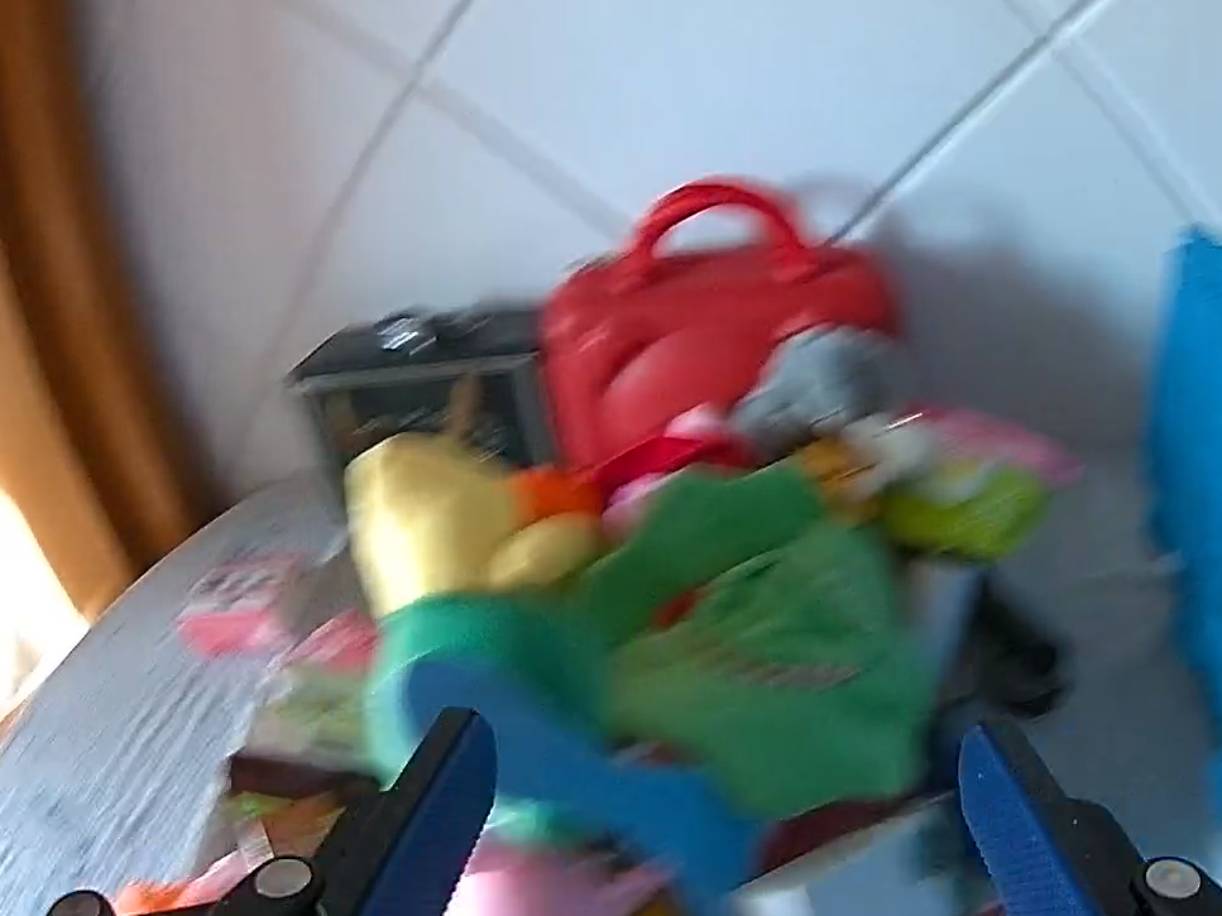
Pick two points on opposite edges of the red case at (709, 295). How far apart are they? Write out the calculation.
Physical size ≈ 23.8 cm
Opposite edges: (545, 375), (822, 242)
Size in the image = √((822 - 545)² + (375 - 242)²) = 307 px
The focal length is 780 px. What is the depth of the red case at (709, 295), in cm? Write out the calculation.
Depth = focal length × physical size / size in the image = 780 × 23.8 / 307 = 60.5 cm
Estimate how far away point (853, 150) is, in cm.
62.1
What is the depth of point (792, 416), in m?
0.49
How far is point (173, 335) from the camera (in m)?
0.73
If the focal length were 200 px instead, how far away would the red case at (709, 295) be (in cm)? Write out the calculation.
Depth = focal length × physical size / size in the image = 200 × 23.8 / 307 = 15.5 cm
